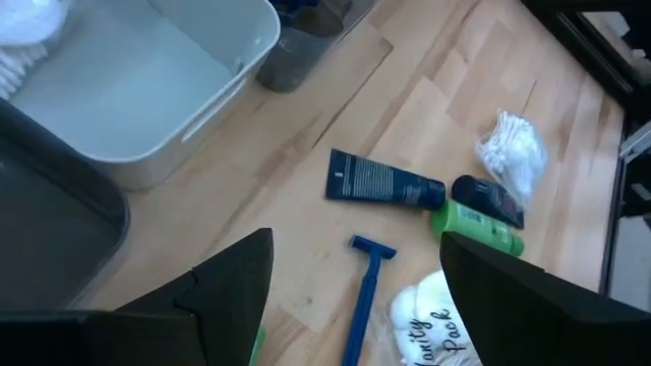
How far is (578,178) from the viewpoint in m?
0.430

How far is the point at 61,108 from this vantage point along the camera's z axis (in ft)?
0.684

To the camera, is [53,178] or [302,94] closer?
[53,178]

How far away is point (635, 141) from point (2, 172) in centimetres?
71.9

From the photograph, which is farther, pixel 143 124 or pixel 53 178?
pixel 143 124

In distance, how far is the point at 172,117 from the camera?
237mm

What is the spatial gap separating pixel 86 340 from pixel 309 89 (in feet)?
0.920

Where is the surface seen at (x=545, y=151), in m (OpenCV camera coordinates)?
(0.257, -0.040, 0.386)

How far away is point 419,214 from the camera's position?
30.5 centimetres

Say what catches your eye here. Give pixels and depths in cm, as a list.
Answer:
- blue razor [363, 295]: 24.8 cm

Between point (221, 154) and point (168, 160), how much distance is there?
0.194 ft

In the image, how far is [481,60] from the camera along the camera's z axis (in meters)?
0.415

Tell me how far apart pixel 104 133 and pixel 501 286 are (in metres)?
0.241

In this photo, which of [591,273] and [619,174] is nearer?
[591,273]

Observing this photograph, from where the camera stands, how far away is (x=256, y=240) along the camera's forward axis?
0.312 ft

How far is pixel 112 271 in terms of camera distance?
0.651 feet

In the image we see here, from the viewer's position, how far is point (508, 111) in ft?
1.339

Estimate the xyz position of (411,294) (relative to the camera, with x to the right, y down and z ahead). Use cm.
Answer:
(6.7, 8.7, 26.5)
